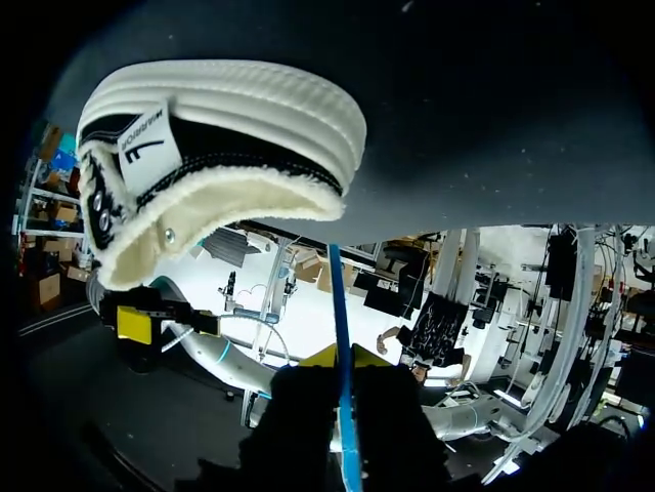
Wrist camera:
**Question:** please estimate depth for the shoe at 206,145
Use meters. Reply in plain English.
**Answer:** That's 0.06 metres.

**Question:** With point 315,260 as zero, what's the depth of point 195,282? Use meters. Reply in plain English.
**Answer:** Around 1.41 metres deeper.

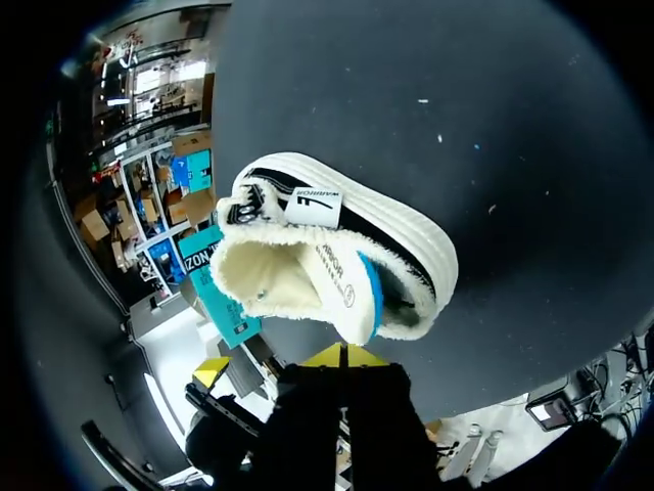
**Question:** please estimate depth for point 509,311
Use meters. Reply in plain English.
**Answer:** That's 0.11 metres.

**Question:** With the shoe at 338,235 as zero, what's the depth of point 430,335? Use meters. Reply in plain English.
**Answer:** Around 0.06 metres deeper.

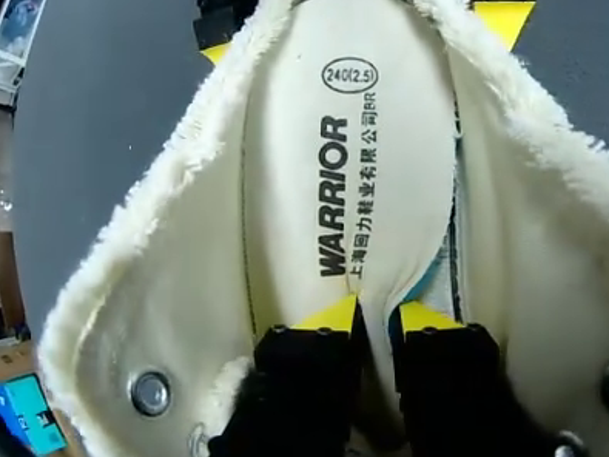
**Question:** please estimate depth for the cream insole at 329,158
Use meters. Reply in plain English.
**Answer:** That's 0.10 metres.

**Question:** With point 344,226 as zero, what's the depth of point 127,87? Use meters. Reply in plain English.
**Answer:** Around 0.07 metres deeper.

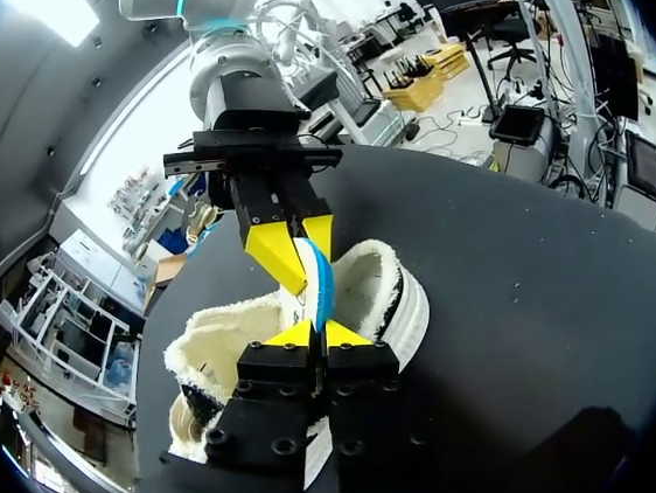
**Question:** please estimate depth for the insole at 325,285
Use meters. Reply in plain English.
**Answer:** That's 0.11 metres.

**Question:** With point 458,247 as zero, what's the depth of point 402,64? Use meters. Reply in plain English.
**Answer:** Around 1.53 metres deeper.

